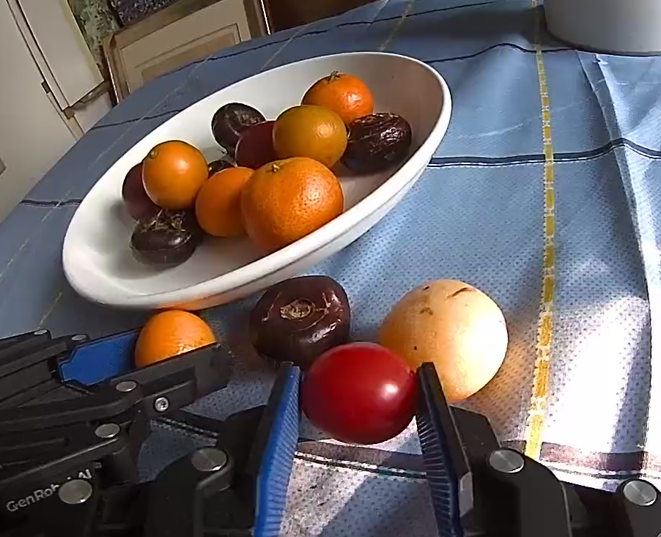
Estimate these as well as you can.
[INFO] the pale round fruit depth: 0.132 metres
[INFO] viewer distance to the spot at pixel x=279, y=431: 0.091 metres
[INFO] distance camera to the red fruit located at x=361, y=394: 0.111 metres
